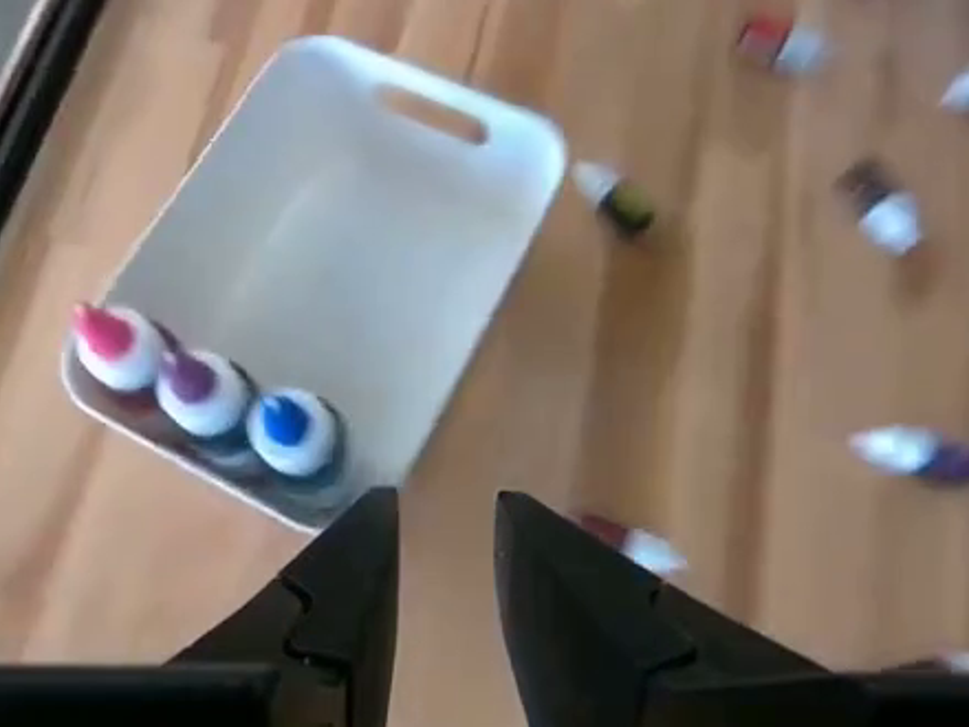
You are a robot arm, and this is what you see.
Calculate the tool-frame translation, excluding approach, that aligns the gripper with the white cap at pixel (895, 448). Aligning the claw with the white cap at pixel (895, 448) in the tool frame takes 21.6 centimeters to the right and 7.2 centimeters down.
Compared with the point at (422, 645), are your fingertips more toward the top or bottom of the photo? The fingertips are closer to the top edge than the point at (422, 645).
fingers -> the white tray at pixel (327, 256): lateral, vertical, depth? 4.5 centimeters to the left, 0.1 centimeters up and 27.8 centimeters forward to get there.
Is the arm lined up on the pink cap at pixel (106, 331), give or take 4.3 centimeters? No.
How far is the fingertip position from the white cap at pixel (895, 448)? Looks like 30.1 centimeters.
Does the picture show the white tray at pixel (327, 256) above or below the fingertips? The white tray at pixel (327, 256) appears above the fingertips in the picture.
